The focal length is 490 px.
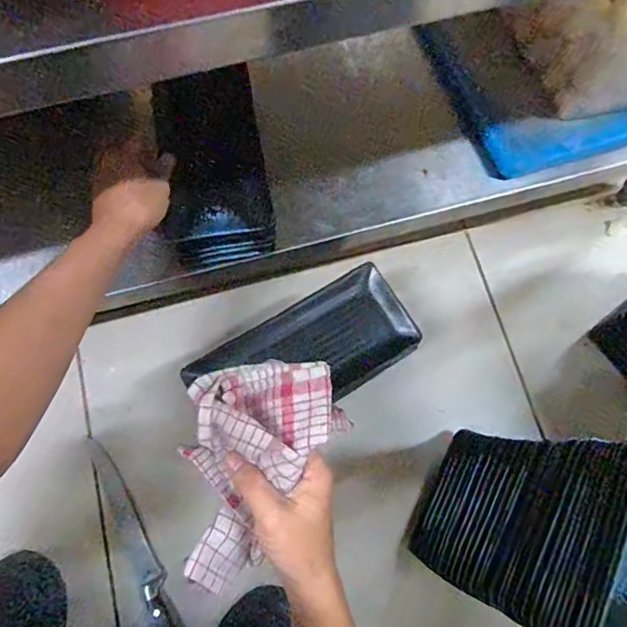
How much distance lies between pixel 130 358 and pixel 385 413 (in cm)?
37.0

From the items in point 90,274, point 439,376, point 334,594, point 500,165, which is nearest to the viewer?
point 334,594

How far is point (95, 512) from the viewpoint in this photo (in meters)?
0.646

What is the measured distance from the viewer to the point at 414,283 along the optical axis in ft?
2.323

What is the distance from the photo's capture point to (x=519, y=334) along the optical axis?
728mm

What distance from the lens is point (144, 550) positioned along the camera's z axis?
0.629m

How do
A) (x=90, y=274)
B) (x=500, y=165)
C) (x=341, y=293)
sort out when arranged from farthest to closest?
1. (x=500, y=165)
2. (x=341, y=293)
3. (x=90, y=274)

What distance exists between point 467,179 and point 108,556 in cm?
66.4

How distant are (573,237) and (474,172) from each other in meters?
0.245

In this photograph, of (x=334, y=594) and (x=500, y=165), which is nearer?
(x=334, y=594)

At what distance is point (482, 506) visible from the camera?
0.529m

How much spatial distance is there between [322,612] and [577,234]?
2.174 feet

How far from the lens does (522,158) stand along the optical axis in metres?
0.628

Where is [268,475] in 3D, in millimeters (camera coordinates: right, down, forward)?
(-34, 123, 373)

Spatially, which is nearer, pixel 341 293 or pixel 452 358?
pixel 341 293

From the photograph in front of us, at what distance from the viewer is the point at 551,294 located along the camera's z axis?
72.6 cm

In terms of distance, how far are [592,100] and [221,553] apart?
2.166ft

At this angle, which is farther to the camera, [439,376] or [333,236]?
[439,376]

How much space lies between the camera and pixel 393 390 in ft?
2.278

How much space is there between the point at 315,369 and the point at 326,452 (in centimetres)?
31.7

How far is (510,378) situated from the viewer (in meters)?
0.696

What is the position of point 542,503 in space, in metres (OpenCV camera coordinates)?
(0.211, 0.175, 0.456)

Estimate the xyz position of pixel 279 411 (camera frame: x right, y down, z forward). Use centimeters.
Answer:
(-2.6, 7.6, 38.4)
